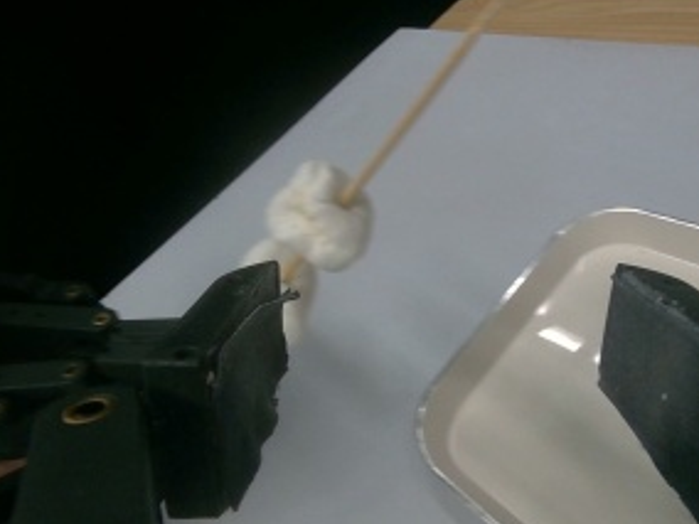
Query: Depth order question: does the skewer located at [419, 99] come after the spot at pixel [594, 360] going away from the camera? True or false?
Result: True
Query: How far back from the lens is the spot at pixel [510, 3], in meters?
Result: 0.504 m
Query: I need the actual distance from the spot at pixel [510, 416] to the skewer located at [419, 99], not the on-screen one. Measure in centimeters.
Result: 27.4 cm
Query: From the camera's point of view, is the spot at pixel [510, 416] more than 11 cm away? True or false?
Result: True
